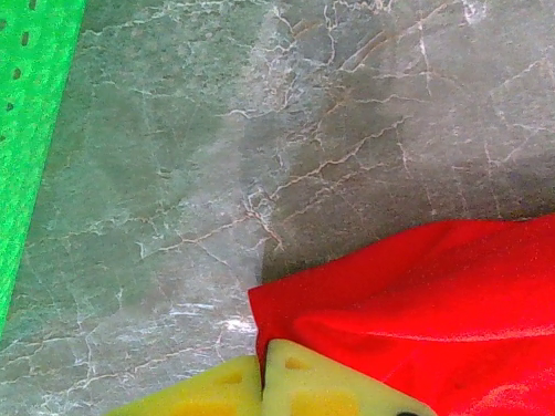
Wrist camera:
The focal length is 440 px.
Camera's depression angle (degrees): 69
